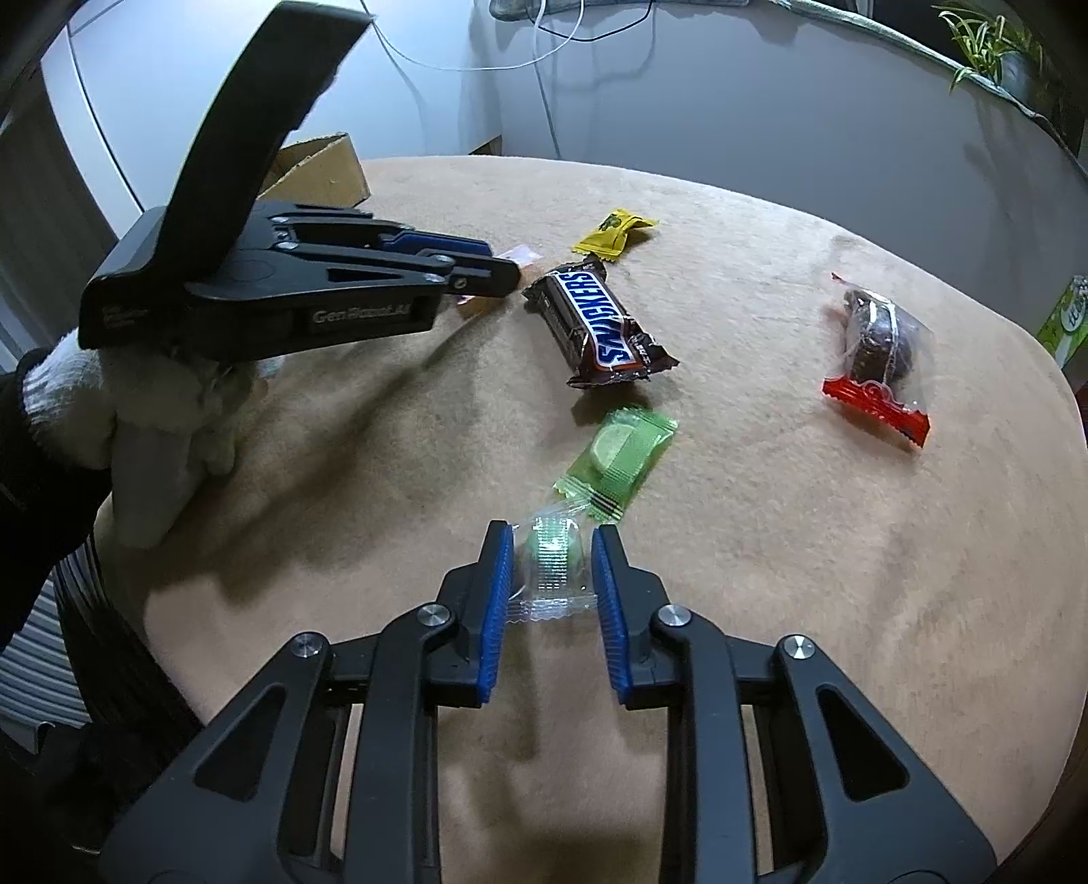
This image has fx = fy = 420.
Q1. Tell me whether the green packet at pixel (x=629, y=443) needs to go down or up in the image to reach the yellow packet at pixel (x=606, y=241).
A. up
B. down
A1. A

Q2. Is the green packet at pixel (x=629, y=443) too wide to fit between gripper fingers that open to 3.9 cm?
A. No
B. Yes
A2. A

